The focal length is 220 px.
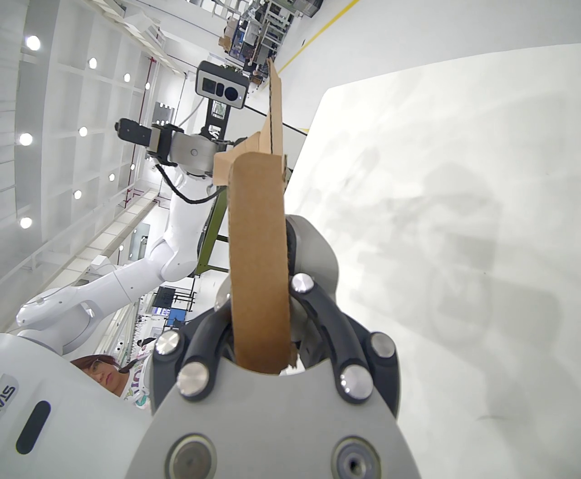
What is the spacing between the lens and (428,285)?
22.5 centimetres

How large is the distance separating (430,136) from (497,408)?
0.927 feet

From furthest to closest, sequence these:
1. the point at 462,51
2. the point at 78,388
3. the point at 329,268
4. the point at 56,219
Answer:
the point at 56,219
the point at 462,51
the point at 78,388
the point at 329,268

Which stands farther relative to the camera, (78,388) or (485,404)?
(78,388)

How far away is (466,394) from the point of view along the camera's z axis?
0.166 meters

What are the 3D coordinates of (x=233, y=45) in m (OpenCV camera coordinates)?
(-0.961, -3.202, 3.683)

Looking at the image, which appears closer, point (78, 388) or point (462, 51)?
point (78, 388)

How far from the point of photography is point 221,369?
0.199ft

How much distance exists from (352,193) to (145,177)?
698.8 cm

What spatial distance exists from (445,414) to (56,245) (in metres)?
6.399

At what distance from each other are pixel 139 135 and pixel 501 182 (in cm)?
35.4

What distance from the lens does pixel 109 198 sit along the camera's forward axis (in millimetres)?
5424

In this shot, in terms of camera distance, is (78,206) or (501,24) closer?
(501,24)

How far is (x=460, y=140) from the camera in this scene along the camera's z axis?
227mm

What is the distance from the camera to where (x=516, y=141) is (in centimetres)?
17.6

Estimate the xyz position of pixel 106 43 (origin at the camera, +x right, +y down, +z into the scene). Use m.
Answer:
(-3.385, -3.410, 3.652)

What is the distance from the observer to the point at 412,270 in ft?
0.812

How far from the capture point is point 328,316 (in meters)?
0.076

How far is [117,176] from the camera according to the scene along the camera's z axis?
218.77 inches

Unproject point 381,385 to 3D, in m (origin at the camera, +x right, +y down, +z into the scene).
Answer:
(0.028, 0.047, 0.061)

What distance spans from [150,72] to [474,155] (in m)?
7.025

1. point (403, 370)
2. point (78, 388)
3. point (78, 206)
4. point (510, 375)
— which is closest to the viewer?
point (510, 375)

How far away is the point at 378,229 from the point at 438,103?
17.7 centimetres
